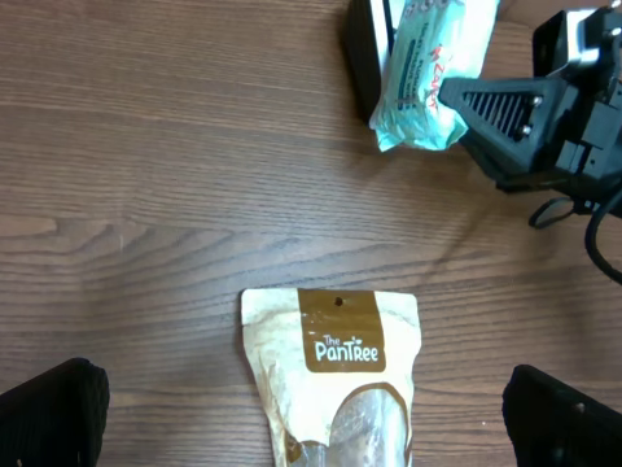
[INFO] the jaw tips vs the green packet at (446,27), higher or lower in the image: Lower
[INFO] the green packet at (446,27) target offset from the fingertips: Right by 0.093 m; up by 0.073 m; forward by 0.232 m
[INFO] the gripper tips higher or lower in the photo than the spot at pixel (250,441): Higher
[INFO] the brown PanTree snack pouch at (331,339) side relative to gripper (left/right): Right
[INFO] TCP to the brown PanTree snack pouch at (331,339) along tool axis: 0.178 m
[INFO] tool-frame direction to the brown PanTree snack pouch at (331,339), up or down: Down
